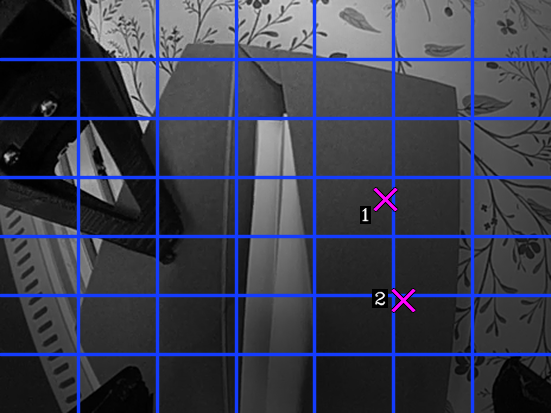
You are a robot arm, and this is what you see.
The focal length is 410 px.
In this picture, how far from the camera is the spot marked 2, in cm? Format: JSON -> {"estimate_cm": 15.1}
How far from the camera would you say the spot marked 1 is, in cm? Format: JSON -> {"estimate_cm": 15.1}
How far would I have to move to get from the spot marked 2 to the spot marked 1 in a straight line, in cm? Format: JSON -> {"estimate_cm": 4.1}
